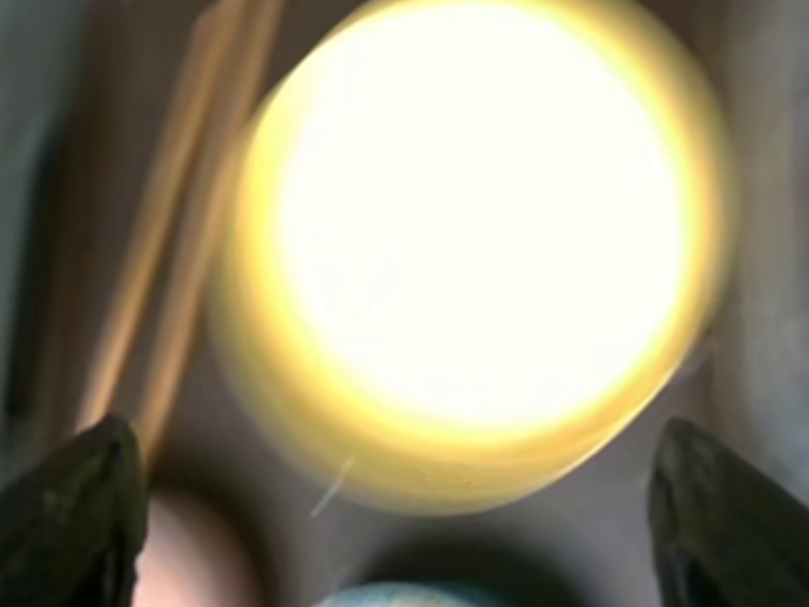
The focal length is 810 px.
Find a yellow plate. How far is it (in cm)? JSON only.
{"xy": [475, 251], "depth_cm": 31.3}
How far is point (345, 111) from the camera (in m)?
0.339
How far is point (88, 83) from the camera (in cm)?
39.5
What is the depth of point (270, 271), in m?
0.347
